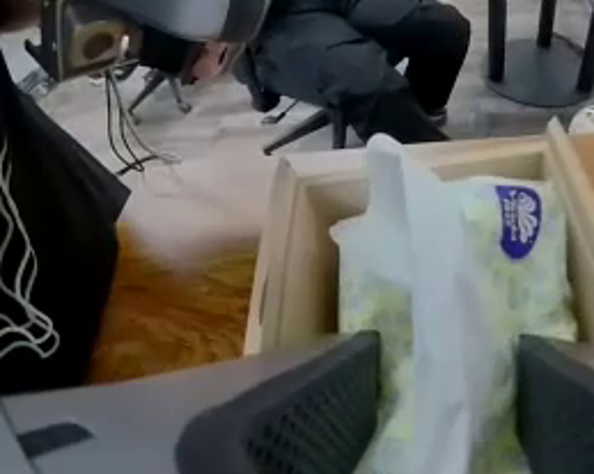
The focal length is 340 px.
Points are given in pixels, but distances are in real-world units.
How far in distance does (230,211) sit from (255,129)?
4.583 feet

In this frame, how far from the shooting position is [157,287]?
26.6cm

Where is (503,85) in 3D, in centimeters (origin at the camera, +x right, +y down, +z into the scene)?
(82.5, -62.5, 115.9)

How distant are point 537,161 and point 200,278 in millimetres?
222

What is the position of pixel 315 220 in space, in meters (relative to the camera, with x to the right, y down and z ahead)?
(0.008, -0.007, 0.165)

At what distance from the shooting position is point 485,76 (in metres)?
1.24

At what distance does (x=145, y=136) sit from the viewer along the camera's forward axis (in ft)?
6.24

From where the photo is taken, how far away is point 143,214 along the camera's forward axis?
315 millimetres

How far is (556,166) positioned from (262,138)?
4.927ft

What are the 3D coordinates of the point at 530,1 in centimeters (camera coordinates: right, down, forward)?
(129.4, -141.1, 140.9)

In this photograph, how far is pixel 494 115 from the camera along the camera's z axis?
3.687 feet

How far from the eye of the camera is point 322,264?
0.17 meters

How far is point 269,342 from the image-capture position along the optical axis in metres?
0.12

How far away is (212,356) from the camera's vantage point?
8.69 inches

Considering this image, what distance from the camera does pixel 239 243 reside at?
0.840 ft
